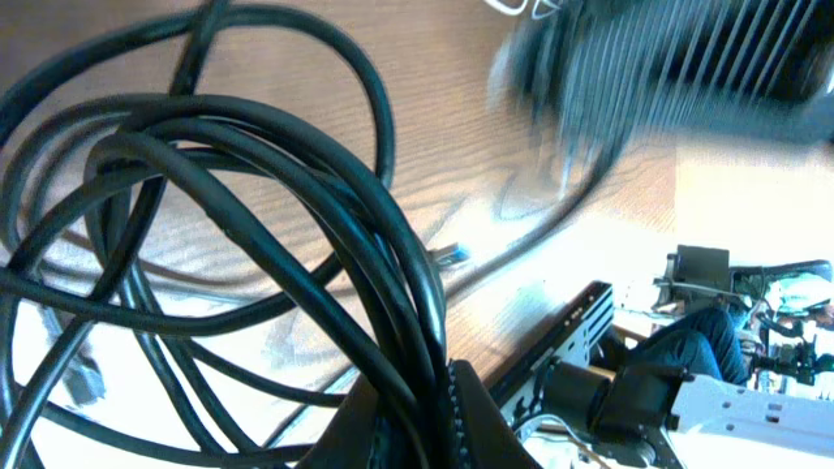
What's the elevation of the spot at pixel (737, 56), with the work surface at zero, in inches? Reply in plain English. Its height is 8.7 inches.
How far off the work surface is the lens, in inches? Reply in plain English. It's 9.5 inches up.
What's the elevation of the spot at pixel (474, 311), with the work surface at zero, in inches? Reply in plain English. It's 0.0 inches up.
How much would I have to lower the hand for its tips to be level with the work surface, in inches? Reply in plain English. The tips are 7.0 inches up.
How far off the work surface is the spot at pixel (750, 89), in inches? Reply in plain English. It's 8.8 inches up.
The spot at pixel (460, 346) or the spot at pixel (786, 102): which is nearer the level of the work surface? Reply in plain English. It's the spot at pixel (460, 346).
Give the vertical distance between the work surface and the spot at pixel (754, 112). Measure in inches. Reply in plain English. Its height is 8.8 inches.
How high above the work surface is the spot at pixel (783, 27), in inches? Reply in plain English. It's 8.9 inches up.
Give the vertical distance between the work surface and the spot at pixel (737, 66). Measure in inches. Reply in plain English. Its height is 8.7 inches.
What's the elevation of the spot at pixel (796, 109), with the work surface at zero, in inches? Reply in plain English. Its height is 9.1 inches.
